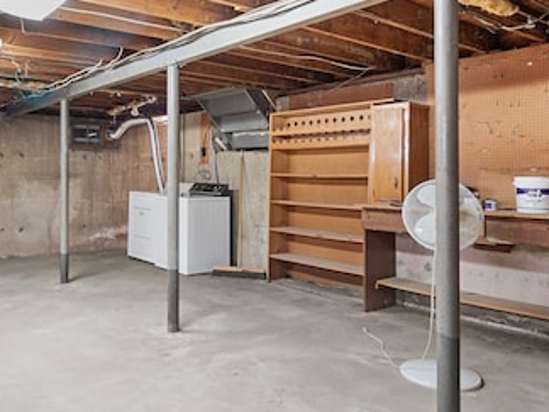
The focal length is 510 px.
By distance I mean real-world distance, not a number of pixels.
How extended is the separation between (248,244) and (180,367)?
343cm

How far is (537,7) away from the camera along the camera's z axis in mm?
3565

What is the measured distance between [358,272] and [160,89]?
10.2 feet

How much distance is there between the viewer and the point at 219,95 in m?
6.12

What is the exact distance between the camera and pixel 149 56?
3.88 m

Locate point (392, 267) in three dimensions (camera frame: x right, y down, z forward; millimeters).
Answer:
(1024, 545, 4976)

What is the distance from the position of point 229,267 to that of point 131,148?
3.11 metres

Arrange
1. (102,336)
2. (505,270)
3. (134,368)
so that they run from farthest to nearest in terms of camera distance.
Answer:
(505,270)
(102,336)
(134,368)

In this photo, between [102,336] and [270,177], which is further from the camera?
[270,177]

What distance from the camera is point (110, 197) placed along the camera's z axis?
7812 millimetres

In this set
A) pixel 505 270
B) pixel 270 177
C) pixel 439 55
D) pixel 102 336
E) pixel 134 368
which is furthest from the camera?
pixel 270 177

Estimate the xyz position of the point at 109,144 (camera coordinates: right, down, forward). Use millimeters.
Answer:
(-2612, -966, 7729)

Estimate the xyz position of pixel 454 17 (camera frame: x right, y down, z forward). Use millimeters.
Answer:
(712, -771, 2233)

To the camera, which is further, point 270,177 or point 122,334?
point 270,177

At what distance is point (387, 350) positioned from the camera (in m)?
3.63

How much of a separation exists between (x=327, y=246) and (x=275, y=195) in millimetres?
773

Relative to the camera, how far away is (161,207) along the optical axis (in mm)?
6294

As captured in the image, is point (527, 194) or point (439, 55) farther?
point (527, 194)

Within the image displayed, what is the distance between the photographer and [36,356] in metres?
3.02

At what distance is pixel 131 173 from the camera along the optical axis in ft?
26.4

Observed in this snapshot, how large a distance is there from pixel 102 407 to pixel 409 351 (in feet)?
6.78

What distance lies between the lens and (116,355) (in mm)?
3132

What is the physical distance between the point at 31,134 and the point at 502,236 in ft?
19.6
